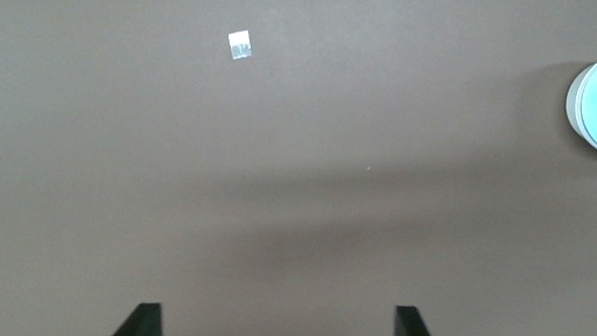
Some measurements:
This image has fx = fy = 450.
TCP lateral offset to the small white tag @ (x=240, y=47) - 7.3 centimeters left
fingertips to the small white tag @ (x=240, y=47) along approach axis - 40.3 centimeters
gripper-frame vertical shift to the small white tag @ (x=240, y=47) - 15.1 centimeters up
